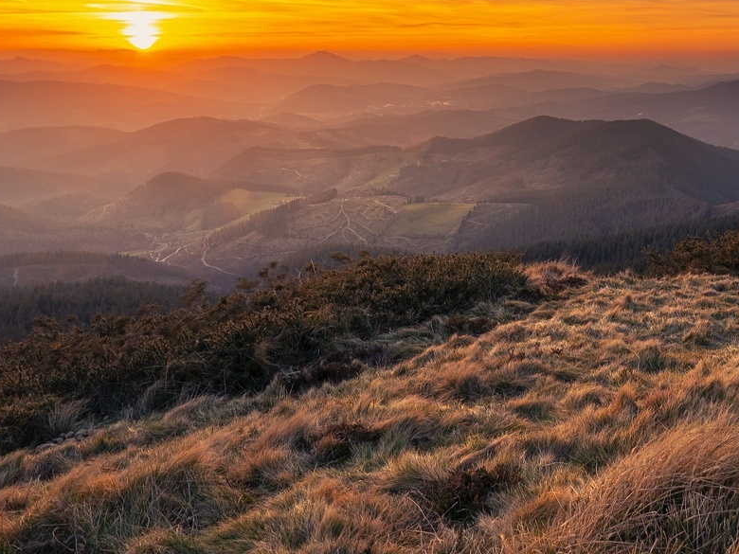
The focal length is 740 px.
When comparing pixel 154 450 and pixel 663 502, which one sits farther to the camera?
pixel 154 450

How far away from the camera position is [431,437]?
29.5 feet

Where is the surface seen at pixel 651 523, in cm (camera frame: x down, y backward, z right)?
(143, -411, 165)

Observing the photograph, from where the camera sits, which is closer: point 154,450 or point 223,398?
point 154,450

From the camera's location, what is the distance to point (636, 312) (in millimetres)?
14614

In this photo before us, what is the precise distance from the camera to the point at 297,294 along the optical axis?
2025 cm

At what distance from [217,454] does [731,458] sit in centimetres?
645

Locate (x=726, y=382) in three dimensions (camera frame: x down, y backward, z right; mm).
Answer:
(1278, -8077, 4235)

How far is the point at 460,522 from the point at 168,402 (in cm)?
940

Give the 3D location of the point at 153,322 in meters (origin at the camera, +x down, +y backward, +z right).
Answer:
(1.02, -20.32, -4.81)

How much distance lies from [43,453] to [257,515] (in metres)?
6.20

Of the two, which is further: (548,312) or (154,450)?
(548,312)

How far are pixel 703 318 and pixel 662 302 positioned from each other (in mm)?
2703

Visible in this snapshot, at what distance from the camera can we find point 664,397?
7.97 meters

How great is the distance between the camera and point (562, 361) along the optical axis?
11.4 metres

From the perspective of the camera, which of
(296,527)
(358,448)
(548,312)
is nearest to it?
(296,527)

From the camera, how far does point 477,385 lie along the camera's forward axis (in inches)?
427

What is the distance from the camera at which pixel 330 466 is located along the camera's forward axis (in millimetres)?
8745

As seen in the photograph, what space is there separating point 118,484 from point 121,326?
12.6 meters

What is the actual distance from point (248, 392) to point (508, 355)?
4.72 meters

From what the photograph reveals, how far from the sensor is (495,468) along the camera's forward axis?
700cm

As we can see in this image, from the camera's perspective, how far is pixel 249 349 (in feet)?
51.8

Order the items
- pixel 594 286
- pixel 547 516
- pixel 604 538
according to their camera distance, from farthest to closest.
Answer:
1. pixel 594 286
2. pixel 547 516
3. pixel 604 538
